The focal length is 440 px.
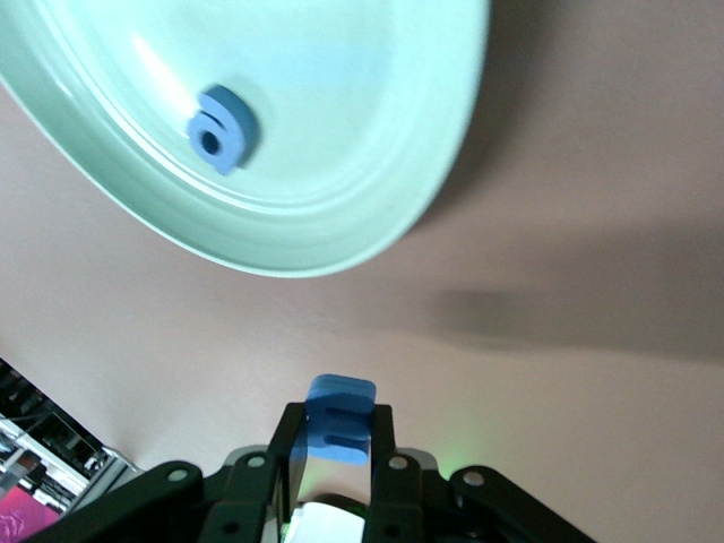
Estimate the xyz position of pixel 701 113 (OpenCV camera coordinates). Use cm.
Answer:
(8.5, -4.1, 11.0)

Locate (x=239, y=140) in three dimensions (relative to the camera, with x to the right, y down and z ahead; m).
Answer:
(-0.047, -0.051, 0.164)

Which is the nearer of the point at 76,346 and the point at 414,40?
the point at 414,40

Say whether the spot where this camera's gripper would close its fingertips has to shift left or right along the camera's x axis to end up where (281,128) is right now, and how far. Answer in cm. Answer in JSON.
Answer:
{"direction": "left", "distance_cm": 2.1}

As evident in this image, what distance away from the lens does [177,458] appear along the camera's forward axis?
641 mm

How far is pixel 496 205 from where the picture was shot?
151 millimetres

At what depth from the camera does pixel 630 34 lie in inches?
4.16

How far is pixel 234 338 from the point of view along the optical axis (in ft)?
1.00

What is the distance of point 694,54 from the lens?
4.07 inches

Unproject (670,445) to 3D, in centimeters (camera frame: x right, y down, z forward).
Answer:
(13.6, 7.5, 19.4)

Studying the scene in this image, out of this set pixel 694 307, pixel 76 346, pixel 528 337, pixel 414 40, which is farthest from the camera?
pixel 76 346

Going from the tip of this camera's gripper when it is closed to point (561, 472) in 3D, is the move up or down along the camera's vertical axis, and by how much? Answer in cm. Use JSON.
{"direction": "down", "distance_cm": 4.8}

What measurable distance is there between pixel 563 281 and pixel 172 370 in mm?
355

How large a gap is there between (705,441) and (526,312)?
3.75 inches

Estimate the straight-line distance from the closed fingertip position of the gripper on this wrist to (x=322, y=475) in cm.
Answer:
28.6

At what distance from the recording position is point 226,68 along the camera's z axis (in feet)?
0.51

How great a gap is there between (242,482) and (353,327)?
0.425ft

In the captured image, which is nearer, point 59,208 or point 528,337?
point 528,337

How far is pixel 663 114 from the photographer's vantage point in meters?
0.11

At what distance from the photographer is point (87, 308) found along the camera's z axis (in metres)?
0.39

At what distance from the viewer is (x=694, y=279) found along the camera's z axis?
0.14 metres

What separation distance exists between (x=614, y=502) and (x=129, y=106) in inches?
12.47

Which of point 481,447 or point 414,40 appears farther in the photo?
point 481,447

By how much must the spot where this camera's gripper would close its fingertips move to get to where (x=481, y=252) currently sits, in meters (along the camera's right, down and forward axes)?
(0.055, -0.071, 0.003)

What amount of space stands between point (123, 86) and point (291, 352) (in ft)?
0.56

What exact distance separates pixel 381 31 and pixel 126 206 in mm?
142

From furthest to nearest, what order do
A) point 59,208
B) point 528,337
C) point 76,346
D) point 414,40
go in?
point 76,346
point 59,208
point 528,337
point 414,40
